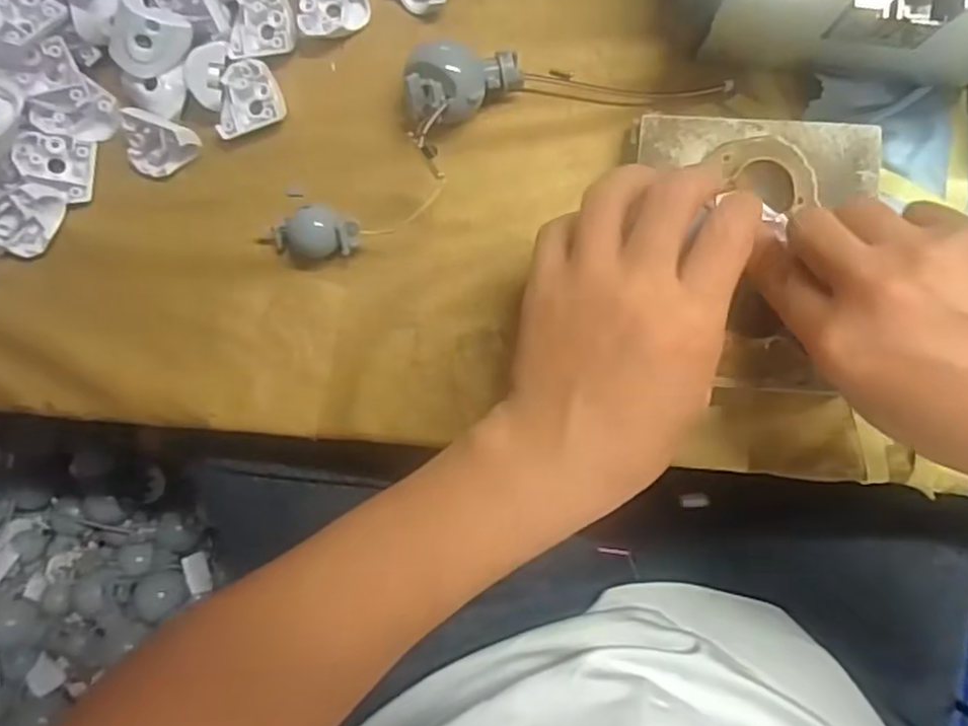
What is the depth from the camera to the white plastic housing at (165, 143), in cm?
32.6
